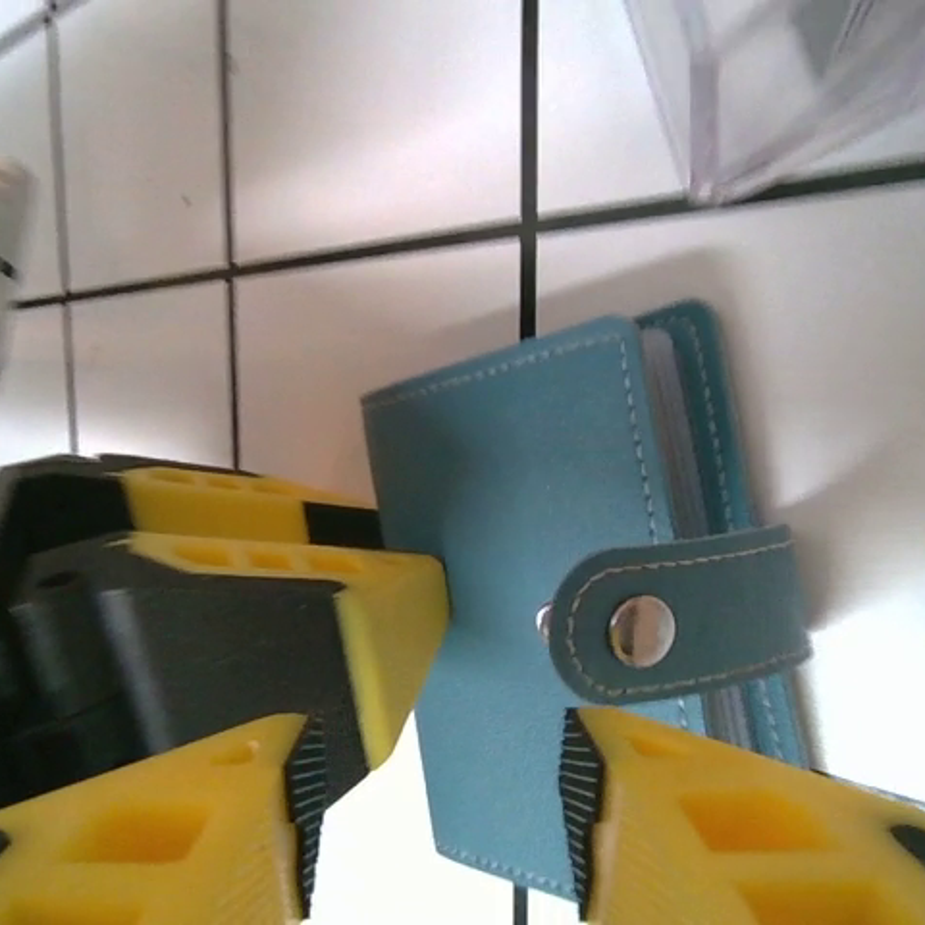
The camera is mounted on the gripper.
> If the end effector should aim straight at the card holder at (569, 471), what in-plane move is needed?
2.3 cm to the right, 1.2 cm up.
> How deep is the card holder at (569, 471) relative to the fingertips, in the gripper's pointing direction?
5.3 cm.
